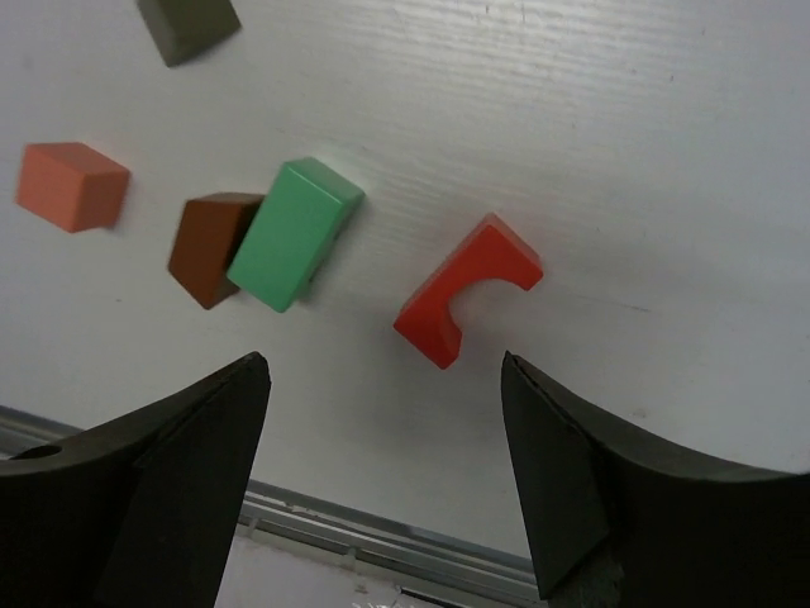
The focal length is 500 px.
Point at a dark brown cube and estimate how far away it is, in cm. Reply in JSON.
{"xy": [215, 222], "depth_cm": 20.6}
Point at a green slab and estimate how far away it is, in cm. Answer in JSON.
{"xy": [305, 209], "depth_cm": 19.7}
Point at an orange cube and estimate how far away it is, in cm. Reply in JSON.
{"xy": [71, 184], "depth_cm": 21.2}
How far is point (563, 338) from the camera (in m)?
0.23
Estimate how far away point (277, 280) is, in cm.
21.0
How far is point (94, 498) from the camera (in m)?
0.07
